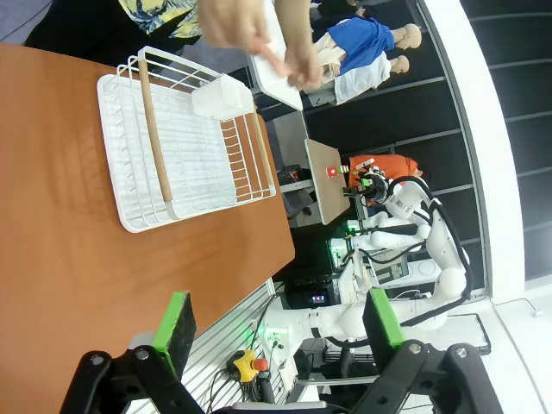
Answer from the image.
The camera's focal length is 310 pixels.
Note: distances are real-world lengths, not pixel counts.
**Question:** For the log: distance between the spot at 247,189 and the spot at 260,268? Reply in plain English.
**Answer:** The spot at 247,189 and the spot at 260,268 sit about 25.4 cm from each other.

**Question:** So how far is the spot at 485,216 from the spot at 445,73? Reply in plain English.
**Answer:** Measured in 3D, the distance from the spot at 485,216 to the spot at 445,73 is 228.0 cm.

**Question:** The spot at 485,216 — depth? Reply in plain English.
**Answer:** The spot at 485,216 has a depth from the camera of 401.9 cm.

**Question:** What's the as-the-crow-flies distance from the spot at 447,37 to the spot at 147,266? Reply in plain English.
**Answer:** In the real scene, the spot at 447,37 and the spot at 147,266 are separated by 511.4 cm, point to point.

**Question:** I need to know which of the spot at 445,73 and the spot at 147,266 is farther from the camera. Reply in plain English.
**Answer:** Seen from the camera, of the spot at 445,73 and the spot at 147,266 the further one is the spot at 445,73.

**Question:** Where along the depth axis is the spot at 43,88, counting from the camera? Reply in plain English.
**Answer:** The camera sees the spot at 43,88 at a depth of 37.8 cm.

